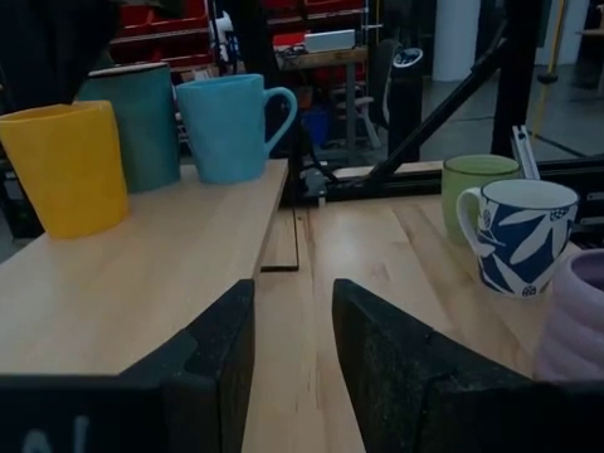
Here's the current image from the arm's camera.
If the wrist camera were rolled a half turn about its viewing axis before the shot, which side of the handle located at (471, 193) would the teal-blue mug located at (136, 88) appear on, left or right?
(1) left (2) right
2
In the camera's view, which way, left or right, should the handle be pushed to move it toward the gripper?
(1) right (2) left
2
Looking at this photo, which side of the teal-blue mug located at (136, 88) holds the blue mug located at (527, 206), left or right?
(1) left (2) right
2
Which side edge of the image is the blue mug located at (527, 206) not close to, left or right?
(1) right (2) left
2
